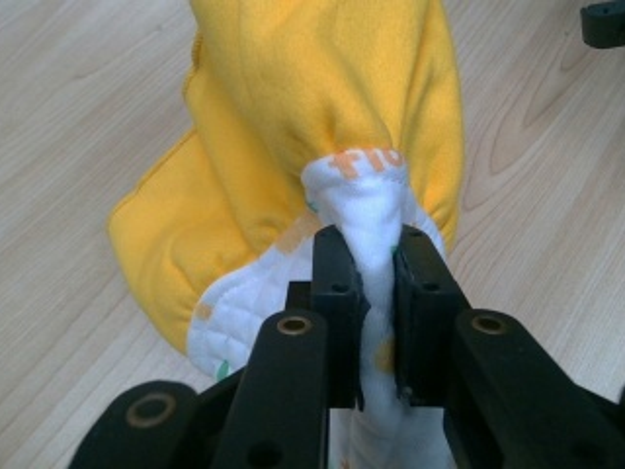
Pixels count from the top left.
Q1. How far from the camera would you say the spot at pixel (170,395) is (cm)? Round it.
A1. The depth is 6 cm.

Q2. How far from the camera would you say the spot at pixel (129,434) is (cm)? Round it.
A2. The depth is 5 cm.

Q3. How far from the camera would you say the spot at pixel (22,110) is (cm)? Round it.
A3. The depth is 24 cm.

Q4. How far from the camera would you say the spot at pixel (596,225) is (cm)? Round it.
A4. The depth is 23 cm.

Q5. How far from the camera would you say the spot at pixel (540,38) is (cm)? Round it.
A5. The depth is 26 cm.

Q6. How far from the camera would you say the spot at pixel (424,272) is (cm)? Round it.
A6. The depth is 8 cm.

